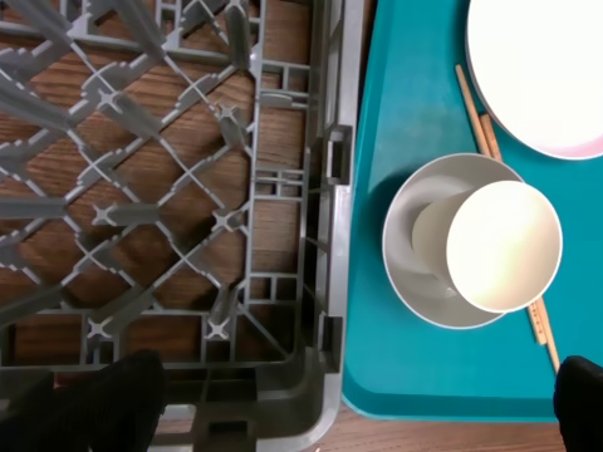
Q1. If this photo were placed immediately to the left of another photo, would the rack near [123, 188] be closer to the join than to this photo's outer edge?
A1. No.

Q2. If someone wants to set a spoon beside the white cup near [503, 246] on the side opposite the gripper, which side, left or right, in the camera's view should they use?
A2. Right.

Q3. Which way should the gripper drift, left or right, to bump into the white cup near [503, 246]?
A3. Right.

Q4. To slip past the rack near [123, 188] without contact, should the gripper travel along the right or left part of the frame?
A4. Right.

